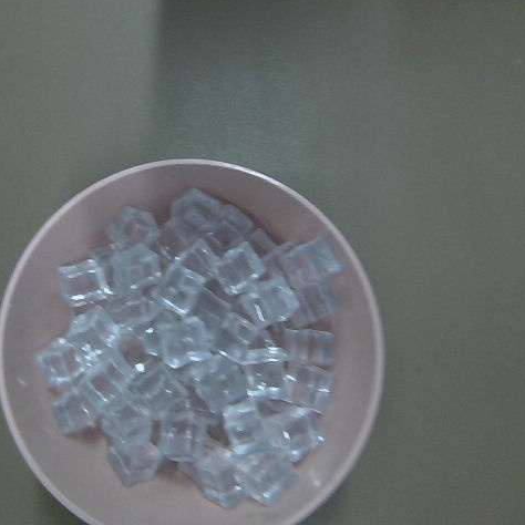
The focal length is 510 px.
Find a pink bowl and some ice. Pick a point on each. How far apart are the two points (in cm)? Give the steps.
Pink bowl: at (71, 466), depth: about 27.7 cm
Ice: at (83, 281), depth: about 31.0 cm
Offset across the image: about 9.9 cm
Depth offset = 31.0 - 27.7 = 3.3 cm
Distance = sqrt(offset across the image^2 + depth offset^2) = sqrt(9.9^2 + 3.3^2) = 10.4 cm
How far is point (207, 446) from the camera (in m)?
0.30
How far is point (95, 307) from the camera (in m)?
0.31
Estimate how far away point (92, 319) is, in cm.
30.2
